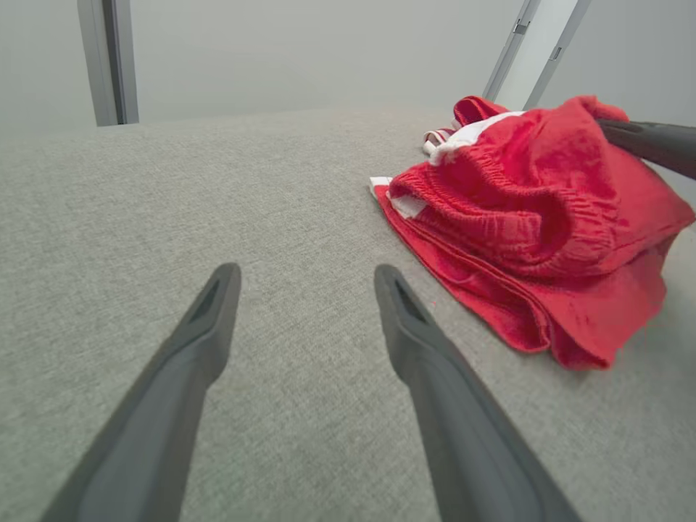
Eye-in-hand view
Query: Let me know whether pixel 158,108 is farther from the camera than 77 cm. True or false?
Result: False.
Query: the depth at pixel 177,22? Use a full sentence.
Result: Pixel 177,22 lies at roughly 49.0 cm from the camera.
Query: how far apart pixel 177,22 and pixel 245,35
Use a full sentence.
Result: Pixel 177,22 and pixel 245,35 sit about 11.2 cm from each other.
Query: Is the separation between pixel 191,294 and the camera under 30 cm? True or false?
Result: True.
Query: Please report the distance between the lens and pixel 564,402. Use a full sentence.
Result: Looking through the camera, pixel 564,402 is about 16.2 cm away.
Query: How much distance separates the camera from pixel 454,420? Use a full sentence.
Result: The estimated depth of pixel 454,420 from the camera is 6.3 cm.
